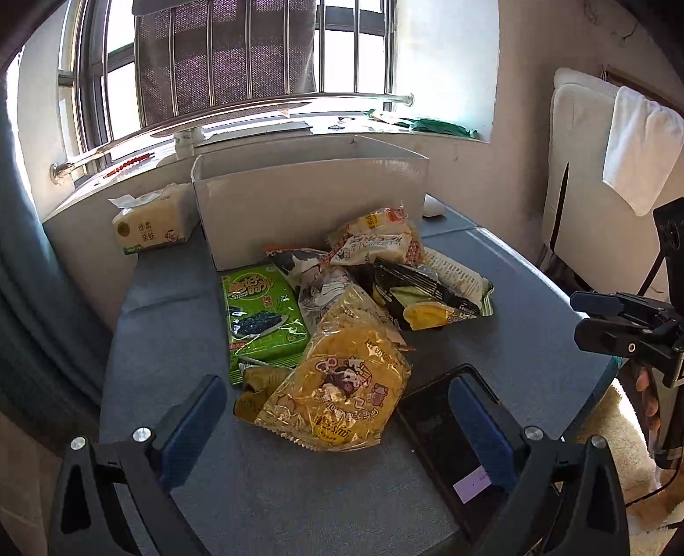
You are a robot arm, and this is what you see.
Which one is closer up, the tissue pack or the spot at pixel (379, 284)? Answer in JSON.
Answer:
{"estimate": "spot at pixel (379, 284)"}
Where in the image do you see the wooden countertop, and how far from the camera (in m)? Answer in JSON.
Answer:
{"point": null, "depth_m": null}
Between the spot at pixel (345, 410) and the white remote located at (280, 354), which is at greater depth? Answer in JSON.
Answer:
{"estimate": null}
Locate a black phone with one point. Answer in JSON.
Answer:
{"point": [450, 433]}
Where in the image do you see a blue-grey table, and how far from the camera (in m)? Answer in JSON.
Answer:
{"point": [170, 345], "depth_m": 0.219}
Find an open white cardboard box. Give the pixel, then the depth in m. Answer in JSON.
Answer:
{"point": [310, 205], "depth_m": 0.301}
